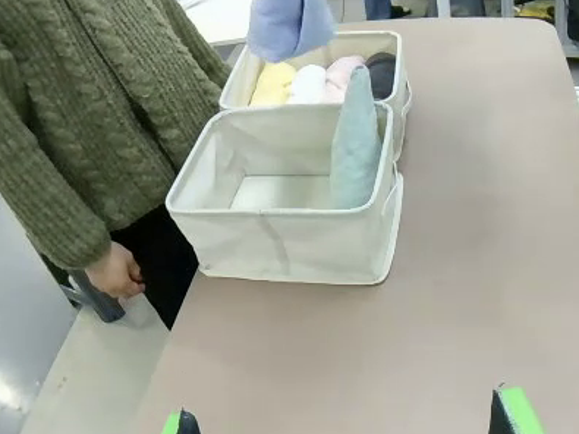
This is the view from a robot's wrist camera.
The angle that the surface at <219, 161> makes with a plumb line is 5 deg.
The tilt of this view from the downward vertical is 46 deg.
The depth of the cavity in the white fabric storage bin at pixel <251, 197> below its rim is 5.1 in.
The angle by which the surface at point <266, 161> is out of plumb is 2 deg.
